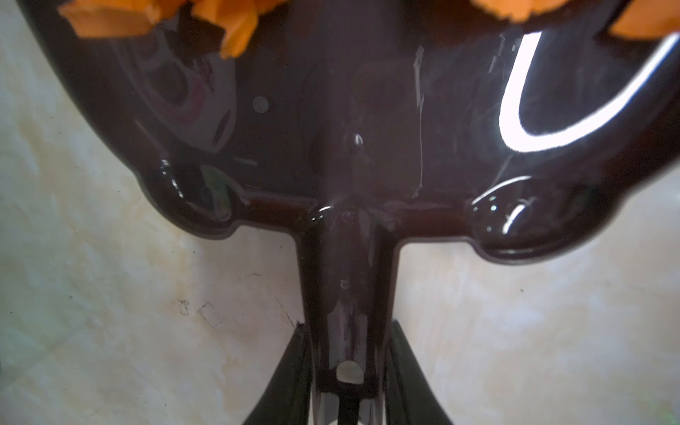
How far is pixel [418, 260] from me, looking through this camera?
Answer: About 9 cm.
How far off is pixel [181, 353] from whoever took this picture?
Answer: About 13 cm.
Depth estimate for pixel [433, 286], please.
Answer: About 9 cm.
Give me the depth of pixel [74, 256].
Answer: About 12 cm.
Roughly how far is pixel [74, 256] from pixel [226, 359] in the actual scene?
Answer: About 9 cm.
Of pixel [335, 318] and pixel [217, 345], which has the smaller depth?
Answer: Pixel [335, 318].
More than 7.6 cm between the camera and pixel [226, 359]? Yes or no?
Answer: Yes.
Distance of pixel [335, 318] relative to pixel [433, 286]?
Answer: About 4 cm.
